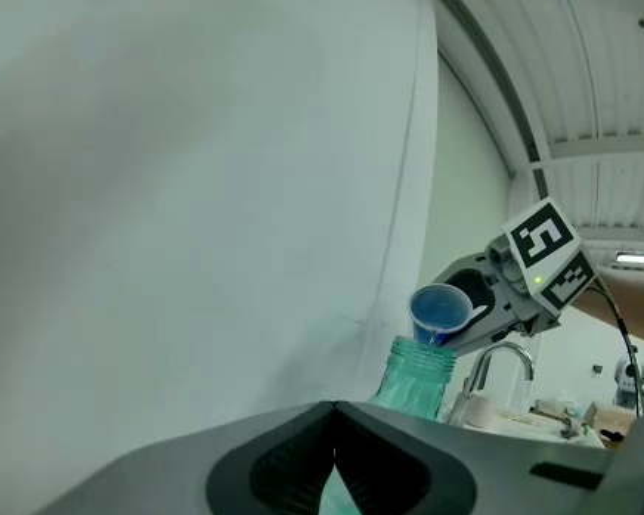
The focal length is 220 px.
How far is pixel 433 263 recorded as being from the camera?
0.697 metres

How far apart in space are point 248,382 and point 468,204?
1.131m

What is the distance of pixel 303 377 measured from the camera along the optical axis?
242 mm

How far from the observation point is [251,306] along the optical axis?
0.218 meters

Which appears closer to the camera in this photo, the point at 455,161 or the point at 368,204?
the point at 368,204

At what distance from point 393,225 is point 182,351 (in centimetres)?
32.6

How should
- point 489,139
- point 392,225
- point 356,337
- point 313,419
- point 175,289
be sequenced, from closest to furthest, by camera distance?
point 313,419 < point 175,289 < point 356,337 < point 392,225 < point 489,139

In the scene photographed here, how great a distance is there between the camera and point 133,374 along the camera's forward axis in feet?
0.488

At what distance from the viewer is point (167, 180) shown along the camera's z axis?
182mm

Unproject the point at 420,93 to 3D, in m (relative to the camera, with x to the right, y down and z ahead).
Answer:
(0.214, -0.378, 0.433)

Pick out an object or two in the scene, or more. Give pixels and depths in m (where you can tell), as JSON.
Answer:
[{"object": "cup", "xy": [440, 312], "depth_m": 0.235}, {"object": "clear green jar", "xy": [417, 375]}]

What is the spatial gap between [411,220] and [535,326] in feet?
0.824

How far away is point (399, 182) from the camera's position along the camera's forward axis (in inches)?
14.19

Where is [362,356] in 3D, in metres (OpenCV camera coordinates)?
(0.059, 0.142, 0.295)

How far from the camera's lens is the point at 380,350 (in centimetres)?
31.5

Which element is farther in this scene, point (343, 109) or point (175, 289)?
point (343, 109)

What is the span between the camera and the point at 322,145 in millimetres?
280

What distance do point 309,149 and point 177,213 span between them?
0.167m
